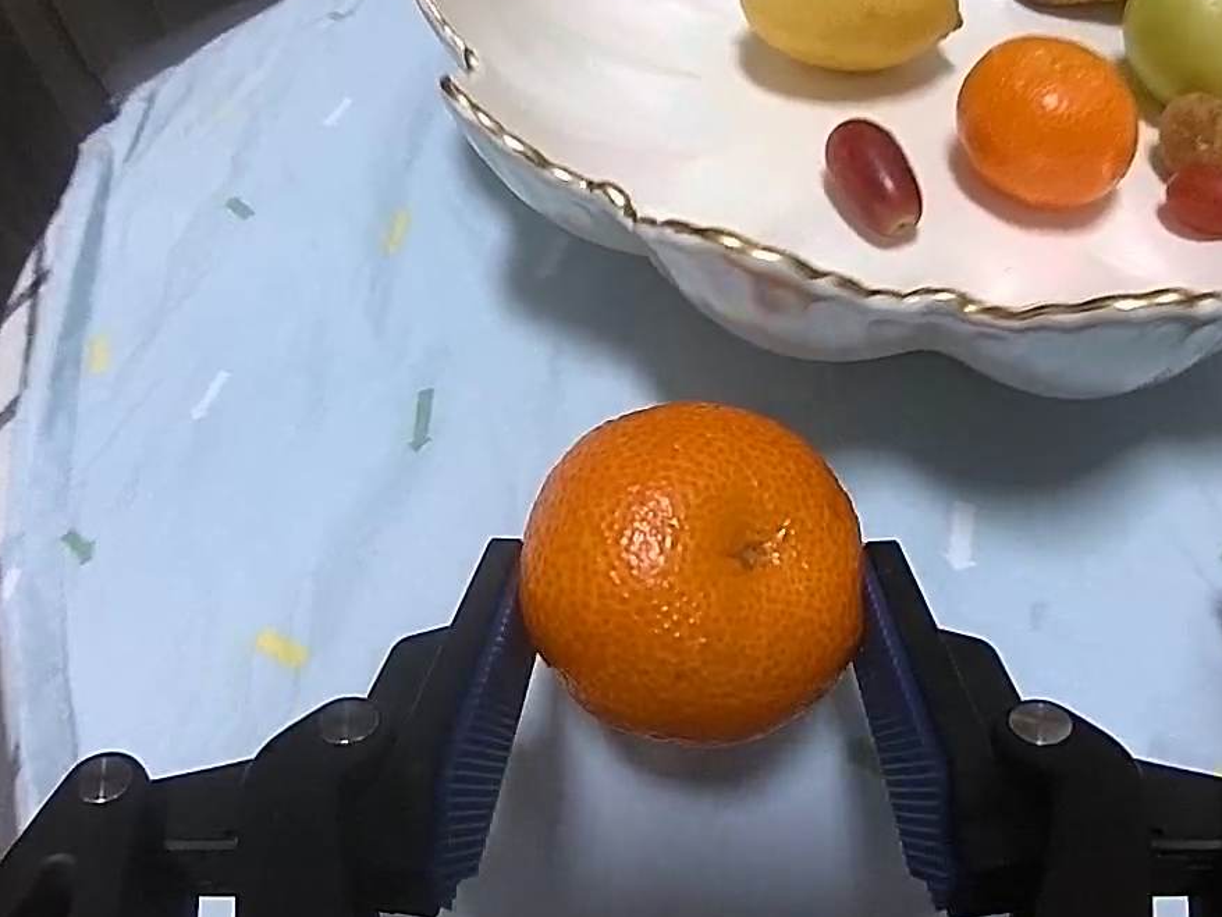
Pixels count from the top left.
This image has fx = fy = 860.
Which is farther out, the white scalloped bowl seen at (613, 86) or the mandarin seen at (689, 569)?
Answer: The white scalloped bowl.
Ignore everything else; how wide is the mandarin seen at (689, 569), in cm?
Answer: 4.3 centimetres.
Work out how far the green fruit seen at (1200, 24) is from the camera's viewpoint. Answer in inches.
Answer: 7.6 inches.
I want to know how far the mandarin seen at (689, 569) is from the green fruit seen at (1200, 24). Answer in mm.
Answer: 205 millimetres.
